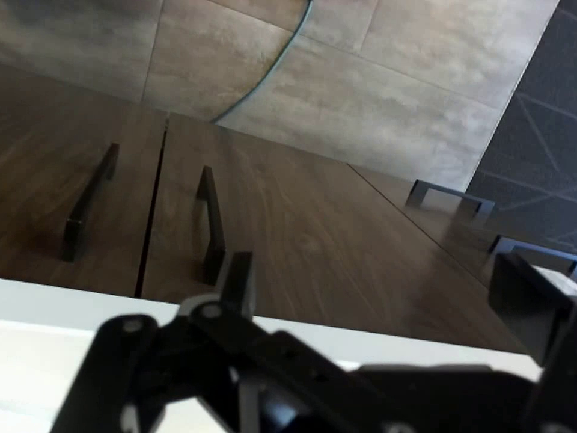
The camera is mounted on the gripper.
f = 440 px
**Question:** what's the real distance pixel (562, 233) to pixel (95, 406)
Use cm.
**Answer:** About 166.0 cm

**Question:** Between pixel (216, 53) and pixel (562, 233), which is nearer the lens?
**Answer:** Pixel (216, 53)

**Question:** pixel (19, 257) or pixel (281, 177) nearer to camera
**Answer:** Pixel (19, 257)

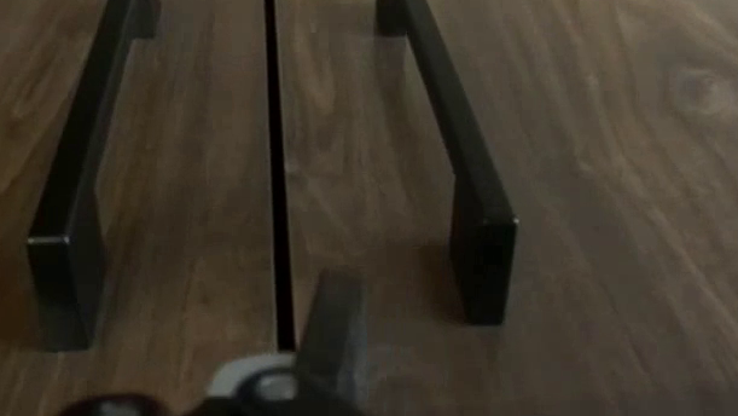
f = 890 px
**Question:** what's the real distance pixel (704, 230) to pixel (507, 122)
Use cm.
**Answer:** About 8.5 cm

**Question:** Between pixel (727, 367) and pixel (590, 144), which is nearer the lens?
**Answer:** Pixel (727, 367)

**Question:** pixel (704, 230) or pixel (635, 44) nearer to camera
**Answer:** Pixel (704, 230)

